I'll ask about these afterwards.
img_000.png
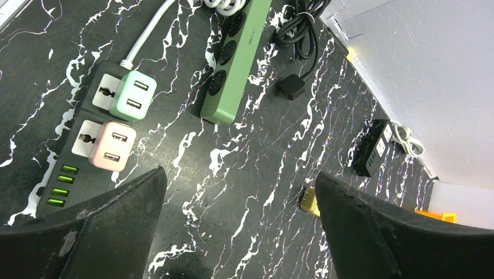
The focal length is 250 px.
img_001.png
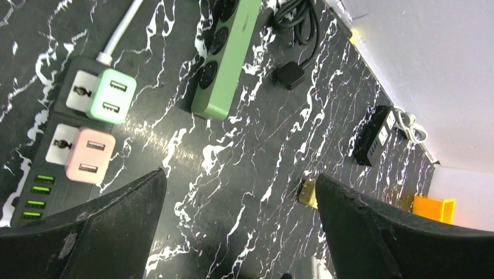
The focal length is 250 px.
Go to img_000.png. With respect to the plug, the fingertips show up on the right side of the frame.
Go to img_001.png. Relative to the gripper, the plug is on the left.
